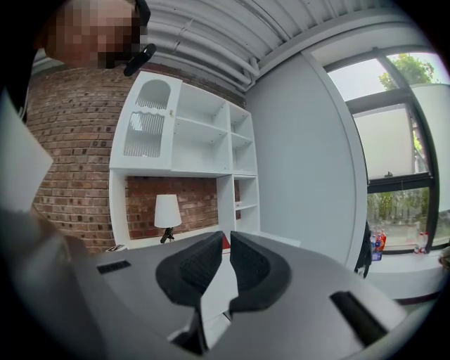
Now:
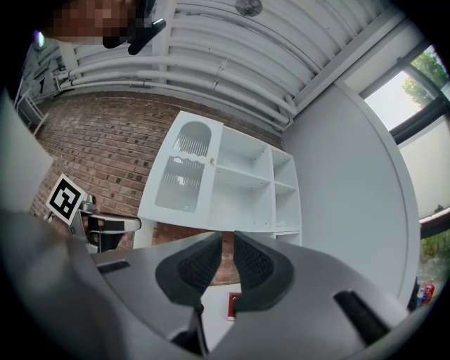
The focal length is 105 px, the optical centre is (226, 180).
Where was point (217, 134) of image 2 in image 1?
[176, 89]
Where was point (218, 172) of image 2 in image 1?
[178, 124]
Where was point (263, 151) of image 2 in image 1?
[222, 107]
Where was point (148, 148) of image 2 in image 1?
[109, 113]
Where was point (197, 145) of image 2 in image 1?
[157, 101]
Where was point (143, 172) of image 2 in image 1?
[107, 137]
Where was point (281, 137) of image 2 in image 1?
[244, 98]
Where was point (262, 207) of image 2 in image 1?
[221, 155]
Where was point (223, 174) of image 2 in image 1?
[183, 126]
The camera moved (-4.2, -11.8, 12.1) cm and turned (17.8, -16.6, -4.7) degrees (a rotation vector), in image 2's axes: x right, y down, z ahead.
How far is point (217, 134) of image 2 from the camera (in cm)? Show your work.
Same point in image 1: (176, 89)
Lens distortion: too large to triangulate
Estimated depth ≈ 62.3 cm
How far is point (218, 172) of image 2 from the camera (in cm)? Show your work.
Same point in image 1: (178, 124)
Lens distortion: too large to triangulate
Estimated depth ≈ 63.7 cm
